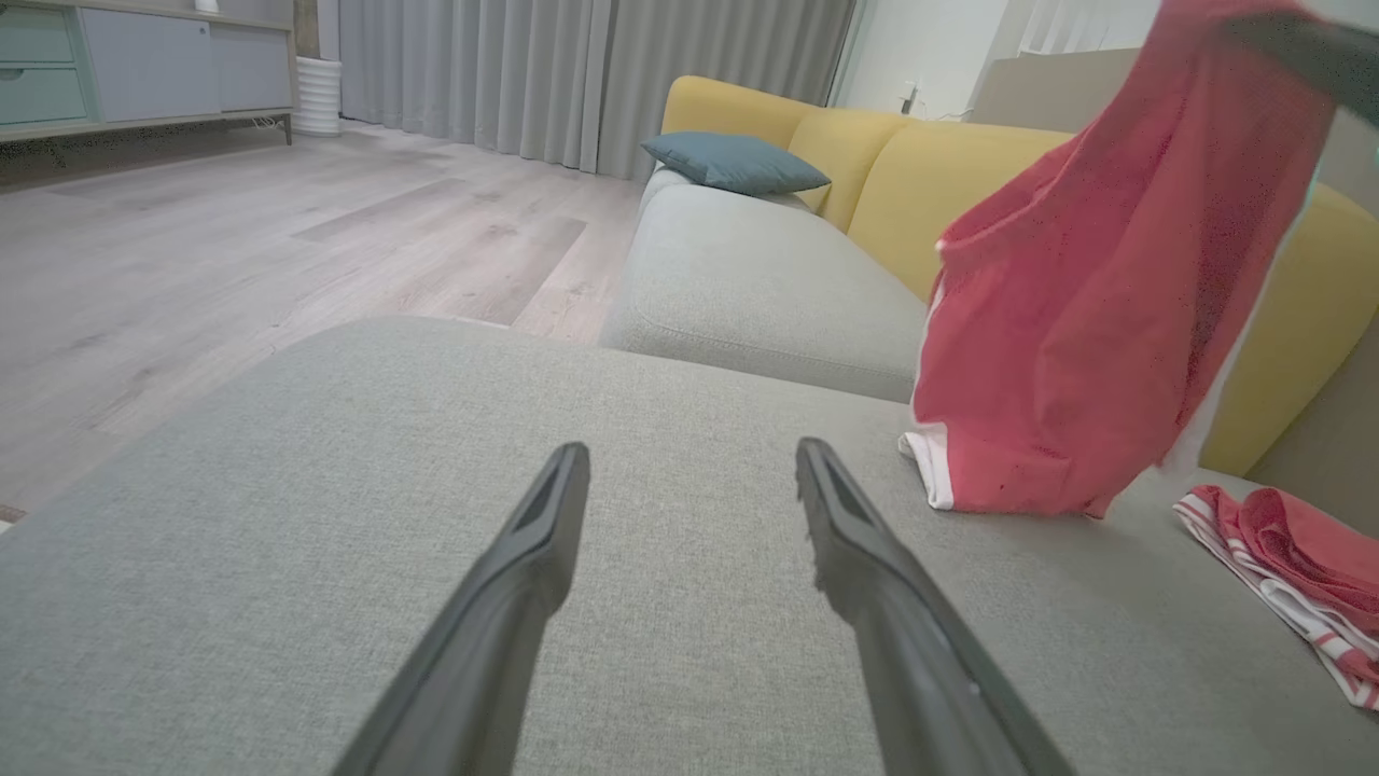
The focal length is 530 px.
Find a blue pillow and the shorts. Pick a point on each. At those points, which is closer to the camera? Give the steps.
Blue pillow: at (732, 162), depth ≈ 161.3 cm
Shorts: at (1089, 322), depth ≈ 29.0 cm
Comparison: 29.0 < 161.3
Closer to the camera: shorts
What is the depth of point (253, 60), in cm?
207.9
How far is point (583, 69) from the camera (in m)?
3.225
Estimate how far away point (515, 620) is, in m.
0.071
